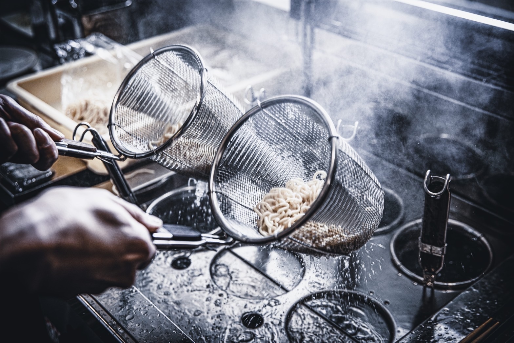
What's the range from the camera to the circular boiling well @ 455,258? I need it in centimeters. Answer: 83.4 cm
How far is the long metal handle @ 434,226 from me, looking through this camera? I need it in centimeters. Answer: 73.9 cm
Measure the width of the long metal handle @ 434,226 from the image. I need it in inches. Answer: 1.0 in
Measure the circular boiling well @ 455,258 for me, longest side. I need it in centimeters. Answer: 12.1 cm
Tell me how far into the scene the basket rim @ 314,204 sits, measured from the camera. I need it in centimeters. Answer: 62.1 cm
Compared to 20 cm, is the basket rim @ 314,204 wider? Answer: no
